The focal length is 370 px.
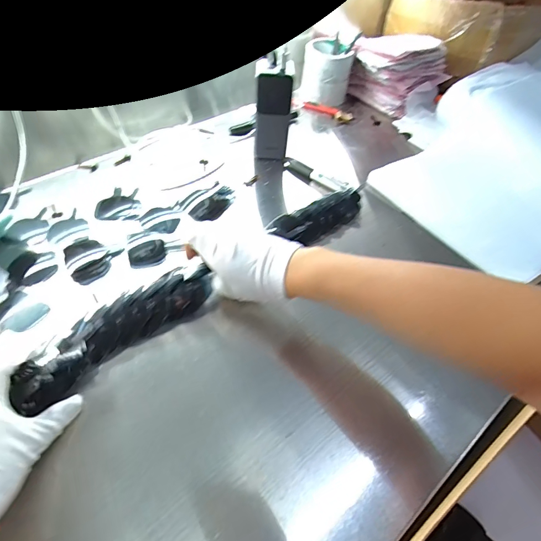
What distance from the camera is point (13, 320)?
0.390m

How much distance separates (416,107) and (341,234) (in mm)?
353

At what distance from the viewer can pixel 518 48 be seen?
2.255 ft

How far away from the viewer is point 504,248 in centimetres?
49.6

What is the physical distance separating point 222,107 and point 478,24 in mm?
484

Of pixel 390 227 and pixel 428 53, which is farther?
pixel 428 53

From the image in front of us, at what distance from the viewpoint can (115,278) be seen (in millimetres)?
426

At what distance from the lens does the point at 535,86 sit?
640 millimetres

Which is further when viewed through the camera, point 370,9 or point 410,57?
point 370,9

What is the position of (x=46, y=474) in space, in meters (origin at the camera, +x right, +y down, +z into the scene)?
(-0.184, 0.168, 0.307)

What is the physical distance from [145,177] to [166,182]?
0.031 meters

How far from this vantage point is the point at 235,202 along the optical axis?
1.730ft

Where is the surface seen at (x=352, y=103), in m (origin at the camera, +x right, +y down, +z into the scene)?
(0.160, -0.328, 0.733)

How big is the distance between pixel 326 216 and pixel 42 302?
0.350 meters

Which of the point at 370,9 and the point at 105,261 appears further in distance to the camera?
the point at 370,9

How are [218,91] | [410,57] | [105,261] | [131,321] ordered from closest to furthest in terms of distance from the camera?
[131,321] < [105,261] < [410,57] < [218,91]

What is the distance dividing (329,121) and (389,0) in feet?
1.056

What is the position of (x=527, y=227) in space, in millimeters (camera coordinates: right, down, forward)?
(336, -57, 487)

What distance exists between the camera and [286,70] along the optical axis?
51.5 centimetres

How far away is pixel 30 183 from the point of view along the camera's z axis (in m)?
0.534

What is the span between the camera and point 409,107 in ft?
2.261

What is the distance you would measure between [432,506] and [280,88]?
0.513 meters

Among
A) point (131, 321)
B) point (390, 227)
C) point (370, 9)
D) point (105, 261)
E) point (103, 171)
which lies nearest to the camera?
point (131, 321)
